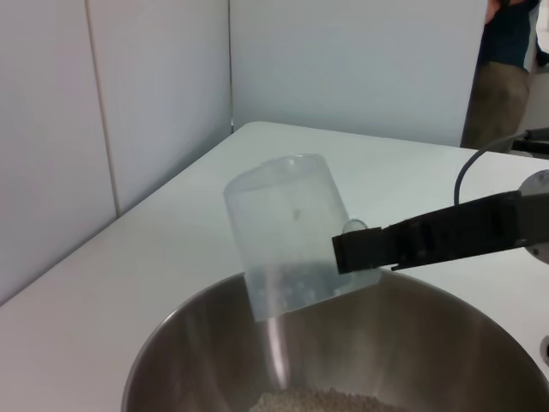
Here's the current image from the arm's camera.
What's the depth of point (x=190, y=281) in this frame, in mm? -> Roughly 500mm
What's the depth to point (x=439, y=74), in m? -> Roughly 0.792m
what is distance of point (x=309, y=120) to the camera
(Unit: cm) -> Roughly 90.5cm
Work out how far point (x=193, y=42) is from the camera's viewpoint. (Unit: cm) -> Roughly 75.3cm
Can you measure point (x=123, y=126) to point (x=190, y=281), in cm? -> Roughly 21.3cm
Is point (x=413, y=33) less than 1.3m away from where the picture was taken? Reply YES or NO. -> YES
